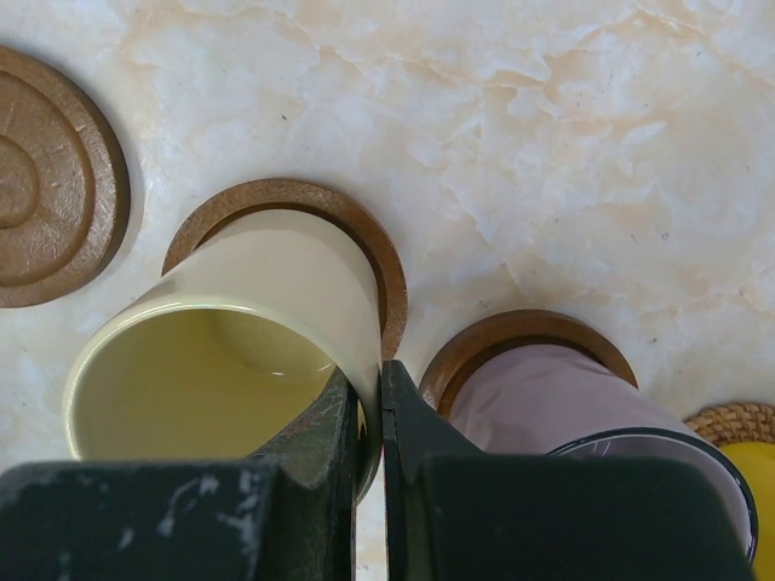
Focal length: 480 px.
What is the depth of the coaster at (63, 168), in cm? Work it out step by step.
True size: about 9.2 cm
Edge pixels: (64, 76), (64, 294)
Apparent size = 294 - 76 = 218 px
Distance = focal length * true size / apparent size = 480 * 9.2 / 218 = 20.3 cm
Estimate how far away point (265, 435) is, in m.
0.170
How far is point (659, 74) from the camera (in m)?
0.199
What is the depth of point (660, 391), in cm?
23.8
